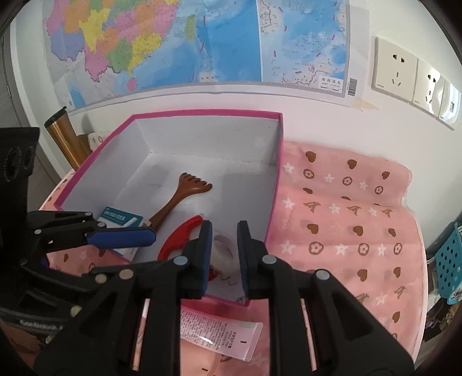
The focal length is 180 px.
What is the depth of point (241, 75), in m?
0.239
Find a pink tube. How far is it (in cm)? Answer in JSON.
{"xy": [219, 333], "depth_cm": 13.5}
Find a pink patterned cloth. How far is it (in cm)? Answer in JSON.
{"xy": [346, 231], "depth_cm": 20.9}
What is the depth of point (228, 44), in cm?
20.8
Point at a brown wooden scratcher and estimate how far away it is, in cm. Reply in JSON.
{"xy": [185, 193], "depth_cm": 28.4}
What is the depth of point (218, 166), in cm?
32.6
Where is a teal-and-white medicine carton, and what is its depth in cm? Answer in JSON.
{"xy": [121, 218], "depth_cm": 23.6}
